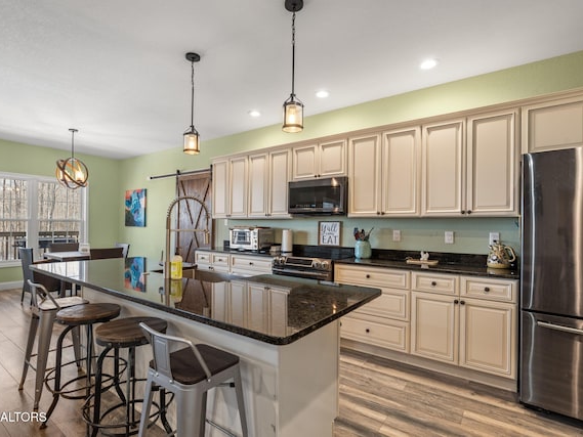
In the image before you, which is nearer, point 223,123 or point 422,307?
point 422,307

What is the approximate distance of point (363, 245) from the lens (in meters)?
3.56

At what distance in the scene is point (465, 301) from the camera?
2.62 m

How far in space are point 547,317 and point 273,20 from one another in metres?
2.82

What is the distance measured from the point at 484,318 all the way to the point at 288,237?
2371 mm

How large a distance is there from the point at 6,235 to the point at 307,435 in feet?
22.1

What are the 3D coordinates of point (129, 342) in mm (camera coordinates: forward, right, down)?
(1614, -837, 640)

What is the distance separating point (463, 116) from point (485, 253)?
1.29 m

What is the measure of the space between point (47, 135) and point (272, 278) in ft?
17.5

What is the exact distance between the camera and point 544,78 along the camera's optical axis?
286cm

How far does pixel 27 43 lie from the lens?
2549mm

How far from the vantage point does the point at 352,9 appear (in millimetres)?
2188

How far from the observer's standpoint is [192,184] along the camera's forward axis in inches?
225

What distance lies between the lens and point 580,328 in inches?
82.4

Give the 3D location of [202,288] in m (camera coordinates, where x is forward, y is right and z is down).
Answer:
(1.86, -0.53, 0.41)

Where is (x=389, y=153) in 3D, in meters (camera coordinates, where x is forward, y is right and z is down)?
(3.31, 1.01, -0.68)

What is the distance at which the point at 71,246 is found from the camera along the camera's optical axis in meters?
5.29

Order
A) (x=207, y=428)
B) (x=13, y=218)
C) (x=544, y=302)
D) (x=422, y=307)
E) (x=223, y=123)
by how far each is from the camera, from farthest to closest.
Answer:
(x=13, y=218)
(x=223, y=123)
(x=422, y=307)
(x=544, y=302)
(x=207, y=428)

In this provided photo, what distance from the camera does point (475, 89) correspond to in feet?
10.3

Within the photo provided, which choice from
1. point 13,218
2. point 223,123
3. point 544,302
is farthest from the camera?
point 13,218

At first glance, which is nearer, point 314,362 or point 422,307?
point 314,362

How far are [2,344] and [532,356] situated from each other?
4.74 meters
